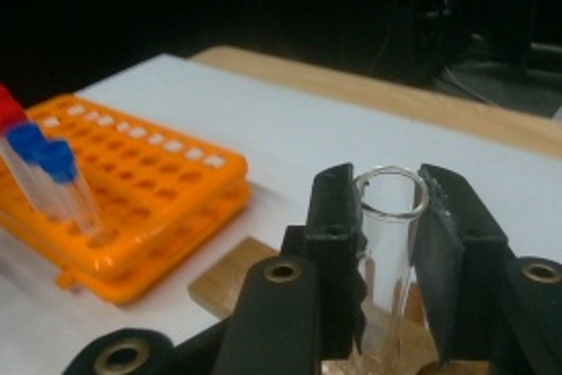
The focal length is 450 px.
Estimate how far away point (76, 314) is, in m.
0.28
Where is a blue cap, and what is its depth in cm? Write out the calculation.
Pixel: (54, 154)
Opposite edges: (46, 142), (65, 180)
Apparent size = sqrt((65 - 46)**2 + (180 - 142)**2) = 42 px
Physical size ~ 2.1 cm
Distance = focal length * physical size / apparent size = 450 * 2.1 / 42 = 22.5 cm
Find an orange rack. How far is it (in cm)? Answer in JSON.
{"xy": [165, 179], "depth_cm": 30.4}
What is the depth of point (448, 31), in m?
1.94
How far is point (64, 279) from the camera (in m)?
0.28
